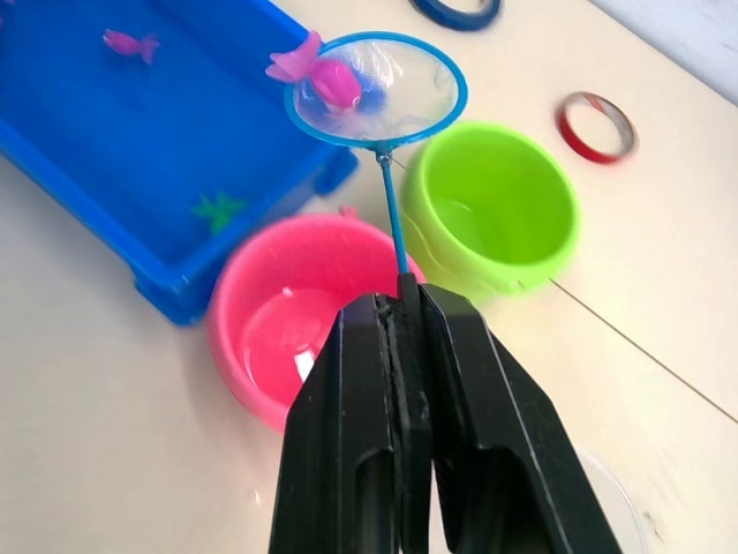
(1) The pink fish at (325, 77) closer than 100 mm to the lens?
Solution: No.
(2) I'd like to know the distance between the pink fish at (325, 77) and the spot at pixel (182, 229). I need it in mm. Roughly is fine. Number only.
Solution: 150
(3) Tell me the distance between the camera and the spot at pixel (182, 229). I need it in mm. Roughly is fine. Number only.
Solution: 291
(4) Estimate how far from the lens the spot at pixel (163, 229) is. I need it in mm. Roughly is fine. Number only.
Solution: 288
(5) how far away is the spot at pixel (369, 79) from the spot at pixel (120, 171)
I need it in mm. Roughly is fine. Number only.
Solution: 189
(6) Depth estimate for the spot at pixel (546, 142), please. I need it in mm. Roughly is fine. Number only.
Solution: 423
